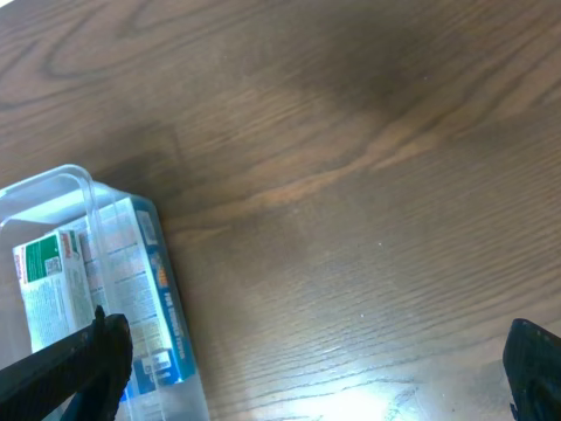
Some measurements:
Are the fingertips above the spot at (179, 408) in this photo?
yes
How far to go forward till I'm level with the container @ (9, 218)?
approximately 21.4 centimeters
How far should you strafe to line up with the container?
26.3 centimeters left
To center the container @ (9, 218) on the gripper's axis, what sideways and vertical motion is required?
26.3 centimeters left, then 6.9 centimeters down
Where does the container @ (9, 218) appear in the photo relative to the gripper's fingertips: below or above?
above
